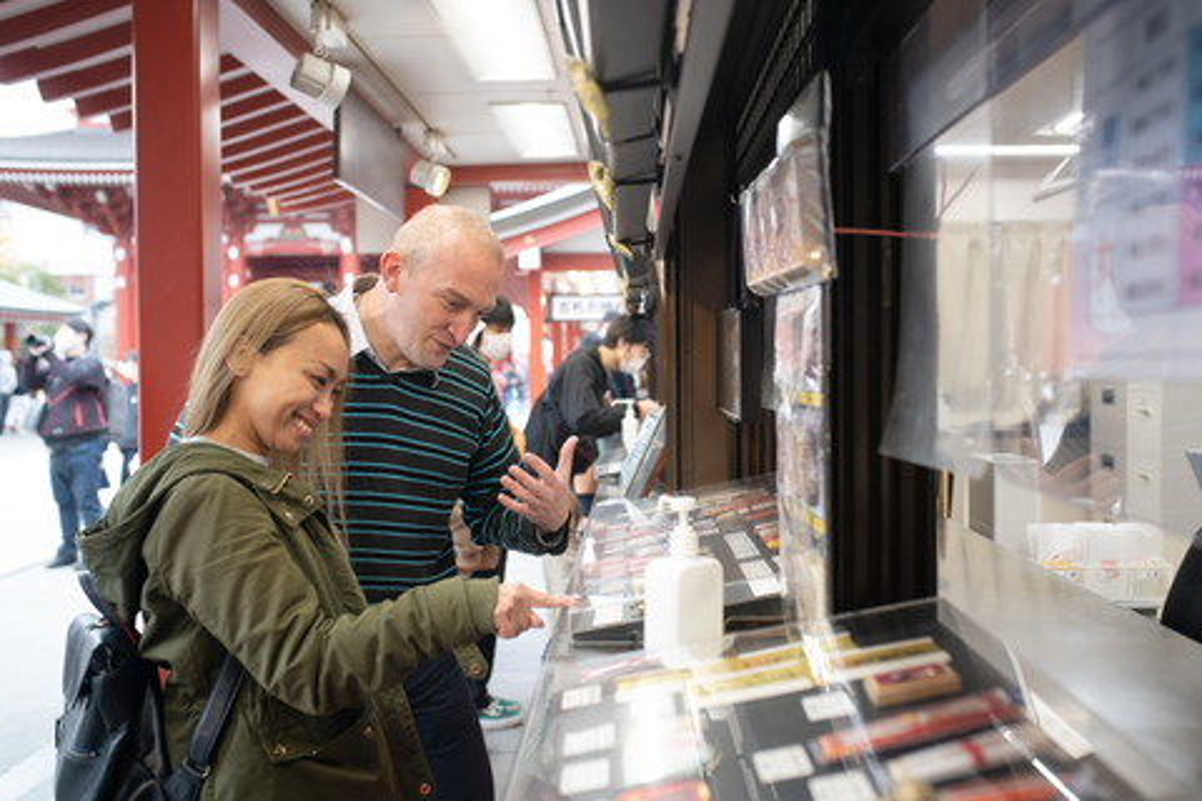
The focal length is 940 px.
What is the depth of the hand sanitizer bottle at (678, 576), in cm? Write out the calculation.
Endpoints: (684, 495), (684, 656)
Real size ≈ 23.6 cm
Size in pixels = 656 - 495 = 161 px
Distance = focal length × real size / size in pixels = 940 × 23.6 / 161 = 137.8 cm
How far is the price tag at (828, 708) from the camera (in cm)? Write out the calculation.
Endpoints: (803, 711), (853, 702)
Real size ≈ 5.6 cm
Size in pixels = √((853 - 803)² + (711 - 702)²) = 51 px
Distance = focal length × real size / size in pixels = 940 × 5.6 / 51 = 103.2 cm
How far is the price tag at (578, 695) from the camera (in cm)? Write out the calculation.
Endpoints: (560, 701), (602, 693)
Real size ≈ 5.6 cm
Size in pixels = √((602 - 560)² + (701 - 693)²) = 43 px
Distance = focal length × real size / size in pixels = 940 × 5.6 / 43 = 122.4 cm
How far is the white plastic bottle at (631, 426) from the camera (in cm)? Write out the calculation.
Endpoints: (631, 399), (627, 454)
Real size ≈ 29.1 cm
Size in pixels = √((631 - 627)² + (454 - 399)²) = 55 px
Distance = focal length × real size / size in pixels = 940 × 29.1 / 55 = 497.3 cm
